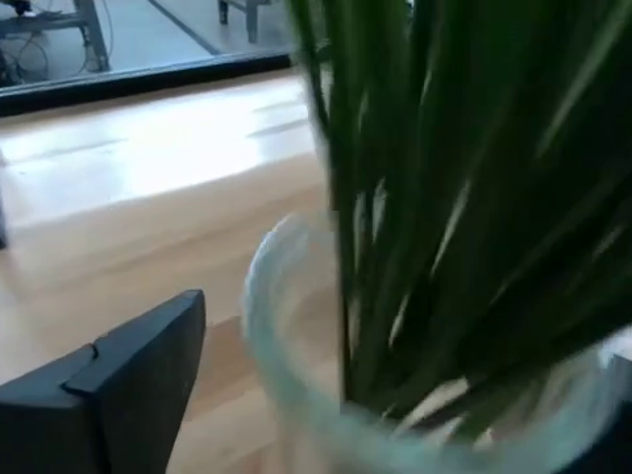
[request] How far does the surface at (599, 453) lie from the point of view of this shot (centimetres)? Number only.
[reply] 6.6
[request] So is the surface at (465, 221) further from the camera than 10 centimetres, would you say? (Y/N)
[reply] N.
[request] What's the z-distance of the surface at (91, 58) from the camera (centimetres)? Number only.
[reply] 270.5
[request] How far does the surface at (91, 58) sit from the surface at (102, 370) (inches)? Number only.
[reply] 126.9
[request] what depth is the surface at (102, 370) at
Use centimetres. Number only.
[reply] 6.3
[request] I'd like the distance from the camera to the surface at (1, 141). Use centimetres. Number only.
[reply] 35.1
